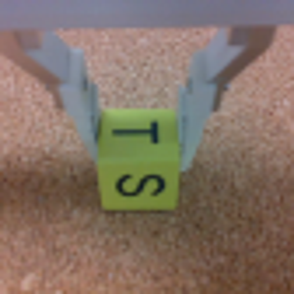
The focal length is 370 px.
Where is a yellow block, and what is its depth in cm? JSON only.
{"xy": [138, 152], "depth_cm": 16.5}
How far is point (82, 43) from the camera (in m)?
0.28
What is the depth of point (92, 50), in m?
0.27
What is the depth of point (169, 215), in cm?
17.4
